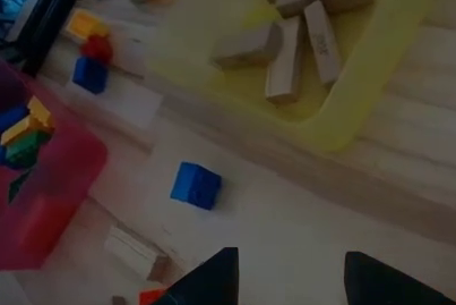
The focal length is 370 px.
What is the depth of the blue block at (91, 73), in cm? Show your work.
Physical size: about 3.5 cm
Opposite edges: (85, 87), (97, 62)
Size in pixels = sqrt((97 - 85)^2 + (87 - 62)^2) = 28 px
Depth = focal length * physical size / size in pixels = 370 * 3.5 / 28 = 46.2 cm
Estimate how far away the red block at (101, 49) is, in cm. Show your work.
Physical size: about 3.6 cm
Opposite edges: (86, 42), (112, 54)
Size in pixels = sqrt((112 - 86)^2 + (54 - 42)^2) = 29 px
Depth = focal length * physical size / size in pixels = 370 * 3.6 / 29 = 45.9 cm
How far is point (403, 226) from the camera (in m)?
0.236
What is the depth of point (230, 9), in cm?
35.0
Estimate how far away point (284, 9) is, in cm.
30.7
